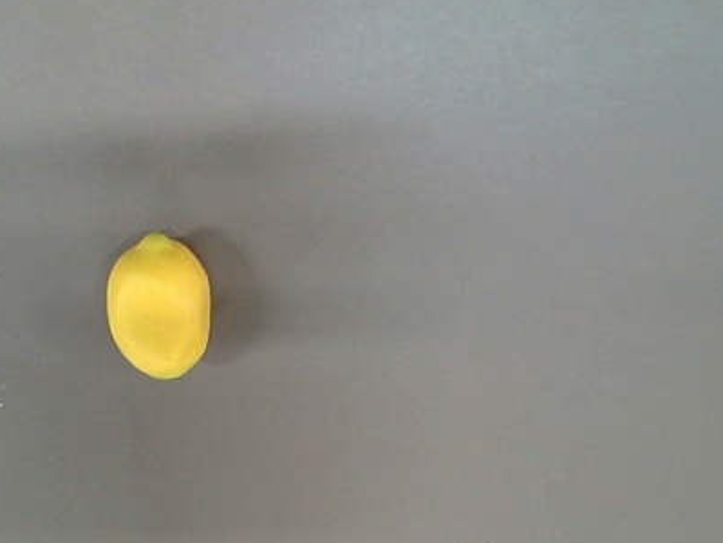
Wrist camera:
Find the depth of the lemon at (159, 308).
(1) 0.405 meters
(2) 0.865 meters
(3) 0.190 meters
(1)
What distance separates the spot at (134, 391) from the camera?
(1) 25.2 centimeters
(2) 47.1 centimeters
(2)
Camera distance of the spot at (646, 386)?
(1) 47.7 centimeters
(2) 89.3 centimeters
(1)
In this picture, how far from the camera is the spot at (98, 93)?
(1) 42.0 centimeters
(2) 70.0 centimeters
(1)
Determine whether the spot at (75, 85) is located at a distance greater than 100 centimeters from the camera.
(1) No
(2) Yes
(1)
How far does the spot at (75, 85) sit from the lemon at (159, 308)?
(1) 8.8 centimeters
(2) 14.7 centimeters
(2)
